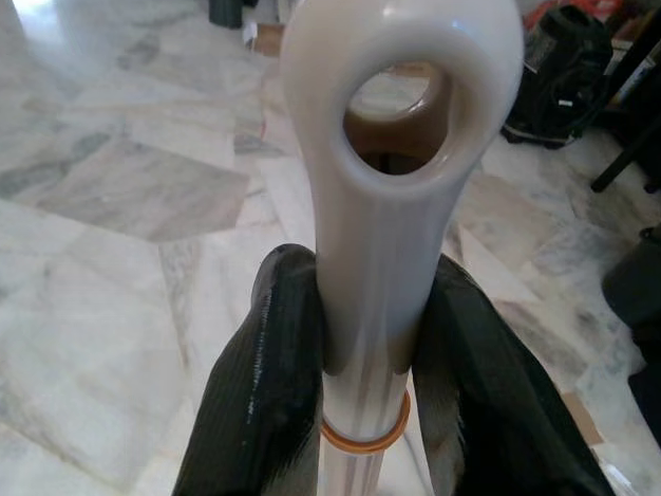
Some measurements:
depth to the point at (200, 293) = 36.3 inches
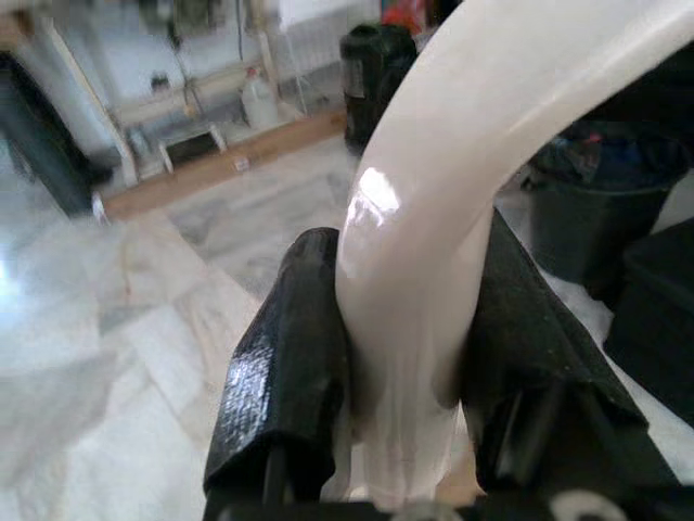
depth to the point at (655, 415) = 30.2 inches
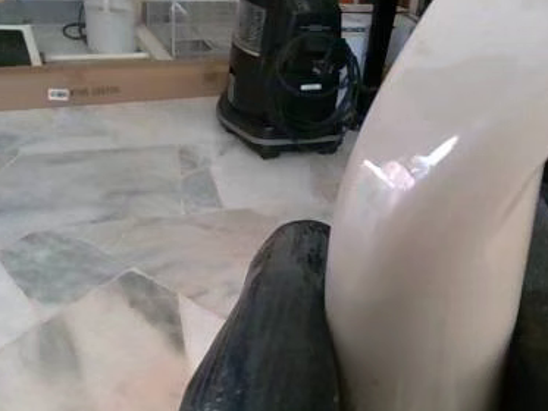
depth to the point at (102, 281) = 42.5 inches
